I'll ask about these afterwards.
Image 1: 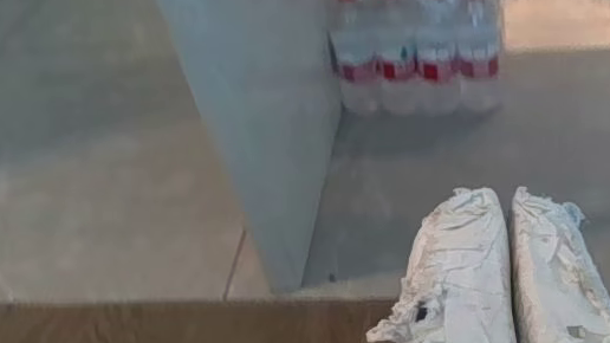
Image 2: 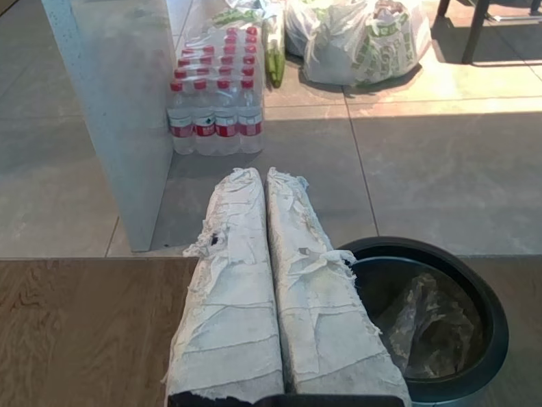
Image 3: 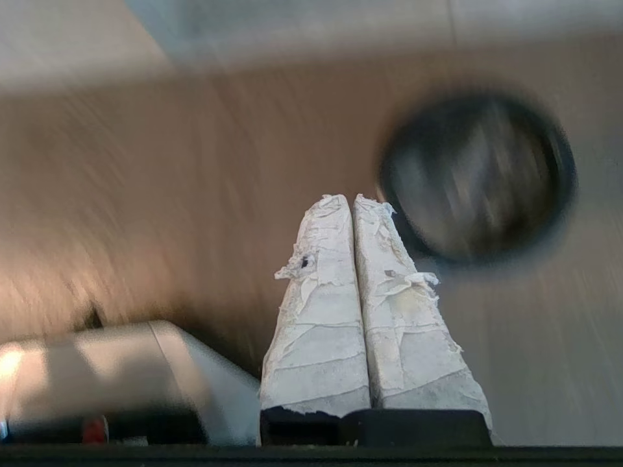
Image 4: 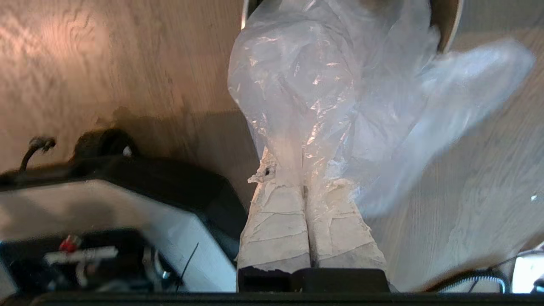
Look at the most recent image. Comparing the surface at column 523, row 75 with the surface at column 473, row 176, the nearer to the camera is the surface at column 523, row 75.
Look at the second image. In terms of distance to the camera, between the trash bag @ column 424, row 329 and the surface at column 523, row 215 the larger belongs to the surface at column 523, row 215.
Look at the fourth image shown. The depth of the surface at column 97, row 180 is 0.40 m.
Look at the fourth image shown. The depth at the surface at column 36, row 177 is 0.43 m.
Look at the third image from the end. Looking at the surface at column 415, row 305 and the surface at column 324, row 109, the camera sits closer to the surface at column 415, row 305.
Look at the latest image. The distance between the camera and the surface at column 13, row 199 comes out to 0.42 m.
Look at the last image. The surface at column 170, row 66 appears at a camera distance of 0.57 m.
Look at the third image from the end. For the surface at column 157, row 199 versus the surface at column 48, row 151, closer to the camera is the surface at column 157, row 199.
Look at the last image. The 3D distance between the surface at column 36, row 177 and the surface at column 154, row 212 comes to 0.19 m.
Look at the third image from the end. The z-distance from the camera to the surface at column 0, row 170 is 1.23 m.
